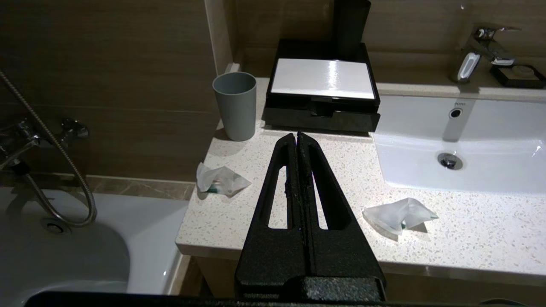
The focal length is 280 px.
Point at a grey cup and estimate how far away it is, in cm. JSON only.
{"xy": [235, 105], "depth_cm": 46.3}
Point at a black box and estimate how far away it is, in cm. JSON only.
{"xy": [320, 82], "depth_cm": 55.4}
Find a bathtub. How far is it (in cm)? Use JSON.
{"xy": [64, 256], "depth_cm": 86.8}
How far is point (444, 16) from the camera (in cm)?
62.7
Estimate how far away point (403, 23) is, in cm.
64.7
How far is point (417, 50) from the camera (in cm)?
68.7
